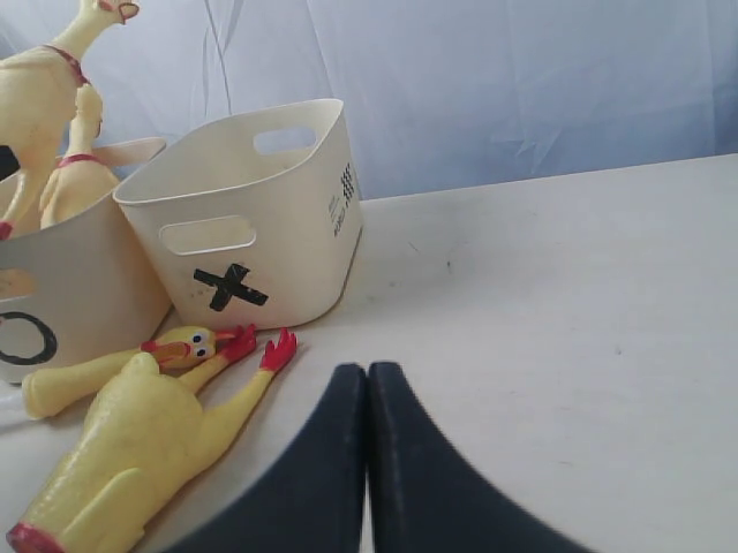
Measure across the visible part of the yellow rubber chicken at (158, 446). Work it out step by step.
Actual size ≈ 7.7 cm
Endpoints: (101, 391), (190, 477)
Apparent size = sqrt((190 - 101)^2 + (477 - 391)^2) = 124 px
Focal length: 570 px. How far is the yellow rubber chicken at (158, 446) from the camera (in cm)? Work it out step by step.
Depth = focal length * actual size / apparent size = 570 * 7.7 / 124 = 35.4 cm
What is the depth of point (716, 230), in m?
0.48
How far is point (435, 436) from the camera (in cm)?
8.7
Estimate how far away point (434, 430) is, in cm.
8.9
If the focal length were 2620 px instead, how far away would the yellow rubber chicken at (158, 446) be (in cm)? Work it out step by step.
Depth = focal length * actual size / apparent size = 2620 * 7.7 / 124 = 162.7 cm
